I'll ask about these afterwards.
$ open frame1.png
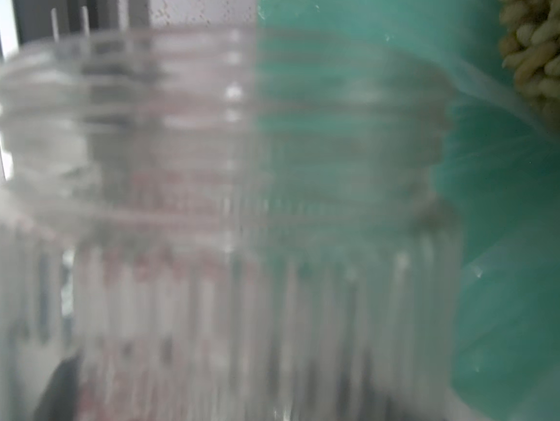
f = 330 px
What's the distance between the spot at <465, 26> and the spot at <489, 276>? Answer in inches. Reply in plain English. My estimate is 5.5 inches.
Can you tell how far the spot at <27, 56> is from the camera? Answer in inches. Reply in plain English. It's 9.9 inches away.
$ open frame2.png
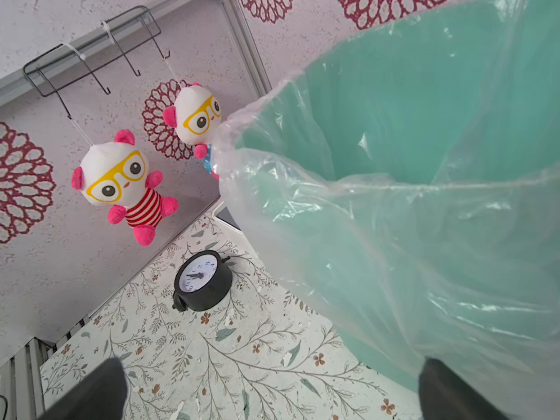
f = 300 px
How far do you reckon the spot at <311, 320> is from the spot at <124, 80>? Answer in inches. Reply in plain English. About 22.2 inches.
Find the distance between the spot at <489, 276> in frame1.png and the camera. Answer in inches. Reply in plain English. I'd estimate 6.7 inches.
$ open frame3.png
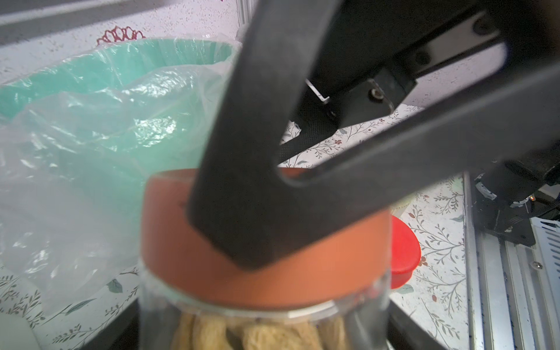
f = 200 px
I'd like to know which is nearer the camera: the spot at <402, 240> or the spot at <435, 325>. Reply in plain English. The spot at <402, 240> is the nearer one.
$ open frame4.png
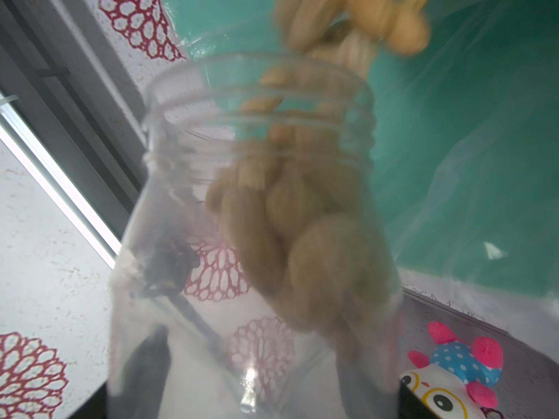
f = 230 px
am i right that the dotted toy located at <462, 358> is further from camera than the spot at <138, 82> yes
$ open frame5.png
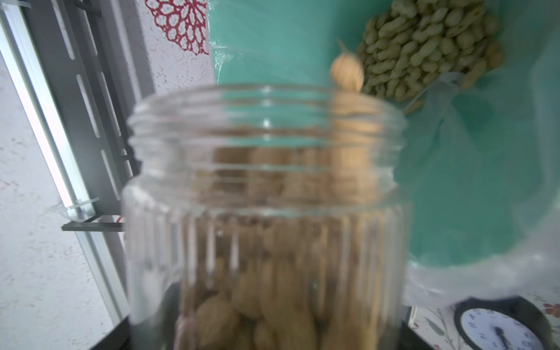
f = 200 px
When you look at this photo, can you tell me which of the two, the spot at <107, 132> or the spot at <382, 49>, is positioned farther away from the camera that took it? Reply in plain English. My answer is the spot at <107, 132>.
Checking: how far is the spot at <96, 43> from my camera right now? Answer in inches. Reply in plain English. The spot at <96, 43> sits about 10.1 inches away.
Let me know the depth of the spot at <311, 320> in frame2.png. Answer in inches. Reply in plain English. Roughly 15.6 inches.
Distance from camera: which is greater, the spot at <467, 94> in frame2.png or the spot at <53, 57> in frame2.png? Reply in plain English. That's the spot at <53, 57> in frame2.png.
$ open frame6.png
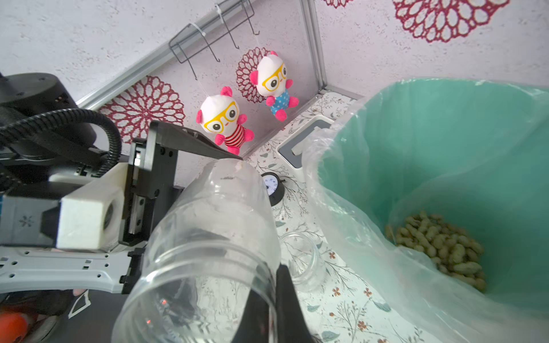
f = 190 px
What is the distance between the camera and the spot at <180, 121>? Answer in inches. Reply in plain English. I'd say 24.4 inches.
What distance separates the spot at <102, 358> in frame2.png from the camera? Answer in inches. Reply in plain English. It's 19.4 inches away.
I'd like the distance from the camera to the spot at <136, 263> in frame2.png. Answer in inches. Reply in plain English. Its depth is about 27.7 inches.
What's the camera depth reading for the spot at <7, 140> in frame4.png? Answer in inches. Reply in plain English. Close to 10.0 inches.
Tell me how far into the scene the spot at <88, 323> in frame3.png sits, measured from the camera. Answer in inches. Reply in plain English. It's about 11.0 inches away.
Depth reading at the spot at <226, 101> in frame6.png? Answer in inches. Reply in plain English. 22.1 inches or so.
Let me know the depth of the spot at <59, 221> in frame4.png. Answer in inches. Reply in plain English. It's 11.8 inches away.
